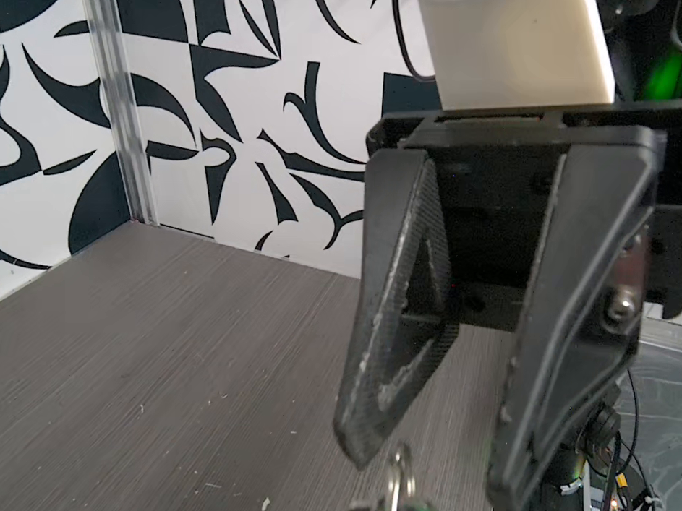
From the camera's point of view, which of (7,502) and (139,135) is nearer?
(7,502)

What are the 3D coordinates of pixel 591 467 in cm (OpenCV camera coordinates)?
(26.3, 20.7, 48.2)

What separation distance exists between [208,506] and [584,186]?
467 millimetres

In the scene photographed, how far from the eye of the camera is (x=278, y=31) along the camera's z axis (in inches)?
28.88

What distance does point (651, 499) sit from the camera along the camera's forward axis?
17.90 inches

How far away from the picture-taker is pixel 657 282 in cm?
14.4

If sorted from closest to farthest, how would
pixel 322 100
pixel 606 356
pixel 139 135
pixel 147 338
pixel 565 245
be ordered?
pixel 565 245
pixel 606 356
pixel 147 338
pixel 322 100
pixel 139 135

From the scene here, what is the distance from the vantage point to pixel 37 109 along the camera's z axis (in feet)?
2.559

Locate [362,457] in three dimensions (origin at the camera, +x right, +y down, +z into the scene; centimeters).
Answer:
(0.6, 4.3, 11.1)

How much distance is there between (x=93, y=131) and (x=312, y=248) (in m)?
0.416

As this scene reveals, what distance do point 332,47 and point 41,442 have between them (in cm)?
58.2

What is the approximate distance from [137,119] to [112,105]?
0.043 metres

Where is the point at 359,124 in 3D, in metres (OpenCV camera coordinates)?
(0.033, -0.188, 0.745)

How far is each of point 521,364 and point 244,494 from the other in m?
0.444

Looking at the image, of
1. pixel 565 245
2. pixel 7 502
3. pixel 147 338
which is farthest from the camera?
pixel 147 338

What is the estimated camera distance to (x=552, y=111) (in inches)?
5.45

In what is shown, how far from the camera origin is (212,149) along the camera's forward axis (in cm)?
87.7

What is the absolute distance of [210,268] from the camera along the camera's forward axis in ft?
2.674

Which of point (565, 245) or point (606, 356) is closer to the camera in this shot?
point (565, 245)

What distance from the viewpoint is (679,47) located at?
197 mm

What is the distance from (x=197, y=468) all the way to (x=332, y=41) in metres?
0.547

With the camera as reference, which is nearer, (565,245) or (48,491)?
(565,245)

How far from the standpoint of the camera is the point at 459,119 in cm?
15.0
